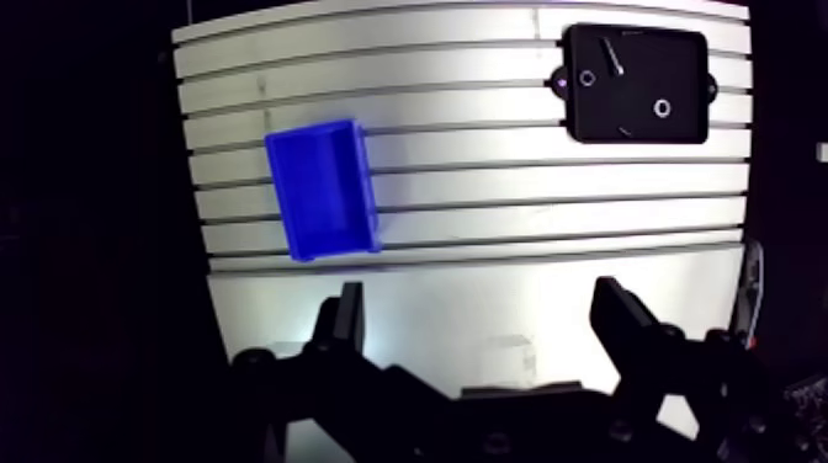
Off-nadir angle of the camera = 17°
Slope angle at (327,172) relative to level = 2°
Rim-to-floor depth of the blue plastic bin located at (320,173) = 2.8 inches
